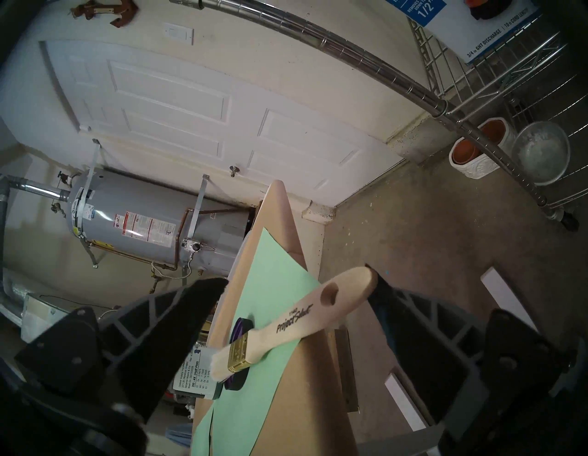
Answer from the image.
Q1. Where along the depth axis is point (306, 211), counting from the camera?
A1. 183 centimeters

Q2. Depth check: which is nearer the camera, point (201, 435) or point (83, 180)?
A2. Point (201, 435)

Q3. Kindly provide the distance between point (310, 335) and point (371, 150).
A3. 117 centimeters

